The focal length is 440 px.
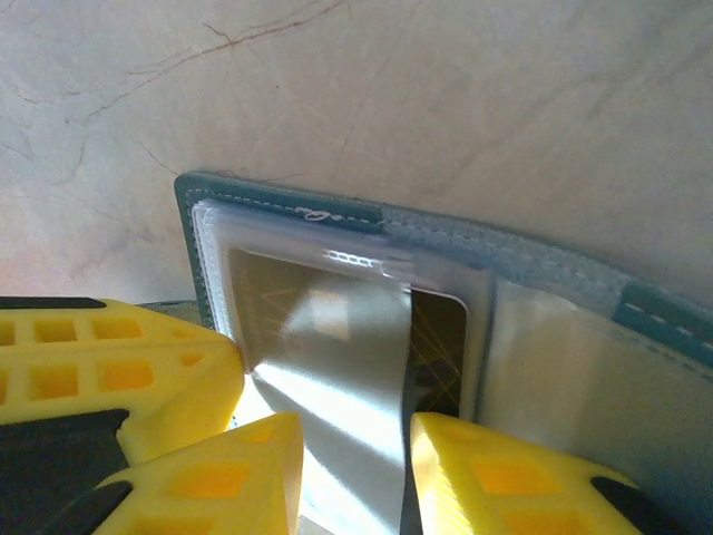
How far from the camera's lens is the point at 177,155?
11.0 centimetres

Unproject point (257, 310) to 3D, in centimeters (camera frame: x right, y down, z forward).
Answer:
(-2.2, 1.0, 10.3)

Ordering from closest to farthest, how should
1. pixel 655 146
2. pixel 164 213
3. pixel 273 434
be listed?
pixel 655 146
pixel 273 434
pixel 164 213

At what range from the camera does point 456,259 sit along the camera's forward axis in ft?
0.241

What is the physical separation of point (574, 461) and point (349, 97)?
7.0 centimetres

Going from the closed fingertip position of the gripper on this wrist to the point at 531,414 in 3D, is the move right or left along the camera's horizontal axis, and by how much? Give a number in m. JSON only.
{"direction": "right", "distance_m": 0.031}

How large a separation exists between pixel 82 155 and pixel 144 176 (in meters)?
0.030

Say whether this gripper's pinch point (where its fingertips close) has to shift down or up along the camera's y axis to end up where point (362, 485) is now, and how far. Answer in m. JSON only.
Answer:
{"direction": "down", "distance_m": 0.020}

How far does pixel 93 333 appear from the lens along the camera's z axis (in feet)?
0.325

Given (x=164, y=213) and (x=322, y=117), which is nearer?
(x=322, y=117)

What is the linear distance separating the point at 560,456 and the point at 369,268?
0.144 ft

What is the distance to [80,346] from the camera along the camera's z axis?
9.3cm

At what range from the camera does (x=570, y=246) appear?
0.068 meters

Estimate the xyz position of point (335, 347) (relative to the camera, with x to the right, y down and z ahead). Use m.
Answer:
(-0.003, 0.017, 0.094)

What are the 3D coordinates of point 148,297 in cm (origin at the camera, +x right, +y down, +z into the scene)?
(-7.1, 1.0, 15.2)

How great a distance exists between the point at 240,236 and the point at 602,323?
7.1cm

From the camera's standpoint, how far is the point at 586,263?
0.219 ft

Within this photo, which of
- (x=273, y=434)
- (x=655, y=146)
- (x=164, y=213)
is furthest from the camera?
(x=164, y=213)

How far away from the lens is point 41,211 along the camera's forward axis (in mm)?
169

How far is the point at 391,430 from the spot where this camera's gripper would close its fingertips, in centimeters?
0.8

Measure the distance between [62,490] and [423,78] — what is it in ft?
0.297

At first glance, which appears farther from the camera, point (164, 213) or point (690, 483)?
point (164, 213)

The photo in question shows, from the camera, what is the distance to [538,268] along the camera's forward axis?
69 millimetres

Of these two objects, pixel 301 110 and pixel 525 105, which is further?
pixel 301 110

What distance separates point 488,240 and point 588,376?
0.028m

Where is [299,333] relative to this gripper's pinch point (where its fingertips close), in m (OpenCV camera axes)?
(-0.013, -0.021, 0.006)

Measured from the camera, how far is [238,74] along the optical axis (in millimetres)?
88
